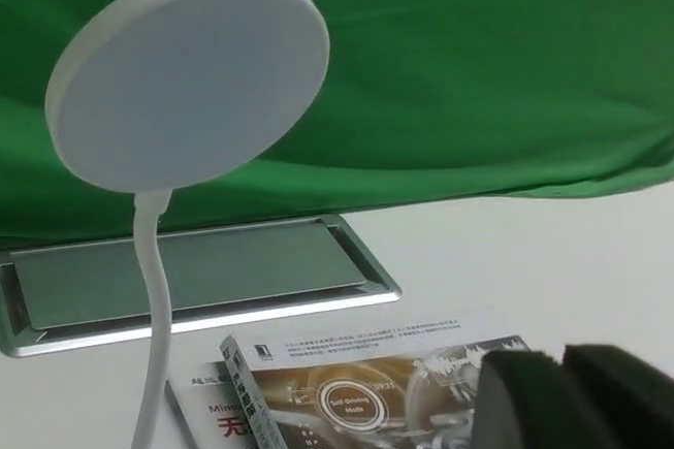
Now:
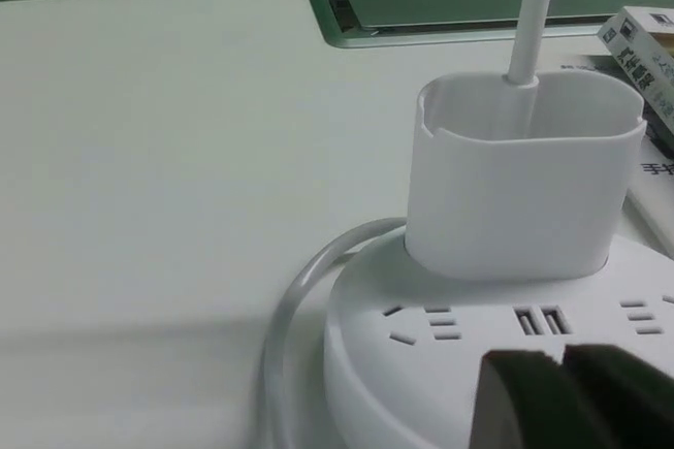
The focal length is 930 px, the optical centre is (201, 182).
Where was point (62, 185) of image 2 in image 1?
out of view
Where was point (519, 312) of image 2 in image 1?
out of view
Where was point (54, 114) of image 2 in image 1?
out of view
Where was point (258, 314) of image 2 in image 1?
out of view
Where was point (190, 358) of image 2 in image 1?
out of view
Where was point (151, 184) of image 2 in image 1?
out of view
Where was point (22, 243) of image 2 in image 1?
out of view
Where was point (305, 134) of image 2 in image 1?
out of view
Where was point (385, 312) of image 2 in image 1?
out of view
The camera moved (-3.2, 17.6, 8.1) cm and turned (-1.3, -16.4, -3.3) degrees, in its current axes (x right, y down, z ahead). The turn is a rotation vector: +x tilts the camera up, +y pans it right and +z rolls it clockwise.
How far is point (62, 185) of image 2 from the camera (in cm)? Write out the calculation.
Same point in image 1: out of view, so can't triangulate
Depth by eye ≈ 43.2 cm
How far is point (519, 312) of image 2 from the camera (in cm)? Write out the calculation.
Same point in image 1: out of view, so can't triangulate
Depth by eye ≈ 30.6 cm
